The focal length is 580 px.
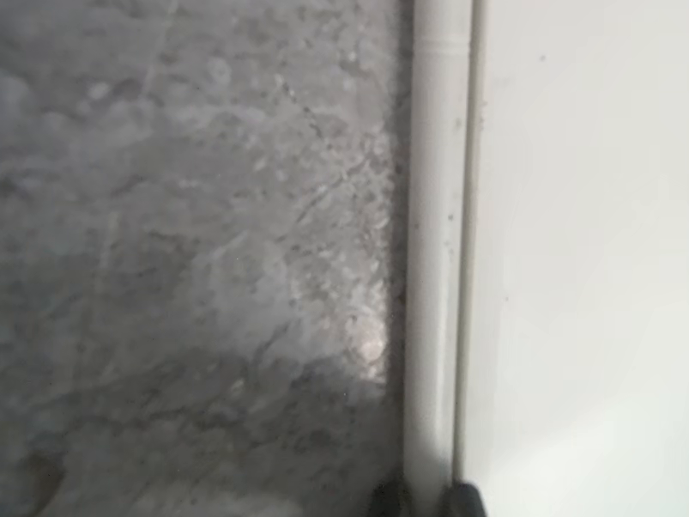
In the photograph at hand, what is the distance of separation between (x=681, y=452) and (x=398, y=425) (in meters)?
0.067

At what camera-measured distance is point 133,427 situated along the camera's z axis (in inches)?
3.03

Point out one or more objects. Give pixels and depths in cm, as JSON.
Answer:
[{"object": "white stylus", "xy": [439, 197], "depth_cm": 7.4}]

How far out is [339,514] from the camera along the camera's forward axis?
90 millimetres

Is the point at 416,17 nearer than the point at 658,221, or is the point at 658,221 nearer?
the point at 416,17

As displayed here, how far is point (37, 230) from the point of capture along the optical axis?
6.8cm

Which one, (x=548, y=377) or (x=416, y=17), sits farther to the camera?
(x=548, y=377)

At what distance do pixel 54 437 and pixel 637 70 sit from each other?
91 mm

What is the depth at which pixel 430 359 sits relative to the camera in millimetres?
81

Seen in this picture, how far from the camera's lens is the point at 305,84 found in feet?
0.228

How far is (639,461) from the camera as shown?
0.356 ft

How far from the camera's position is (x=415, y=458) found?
0.088 metres

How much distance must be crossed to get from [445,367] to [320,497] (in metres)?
0.026

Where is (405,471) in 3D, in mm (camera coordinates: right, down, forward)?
(10, 30, 91)

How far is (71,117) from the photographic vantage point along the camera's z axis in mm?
65

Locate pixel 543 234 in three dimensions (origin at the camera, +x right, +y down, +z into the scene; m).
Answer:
(0.030, -0.004, 0.084)
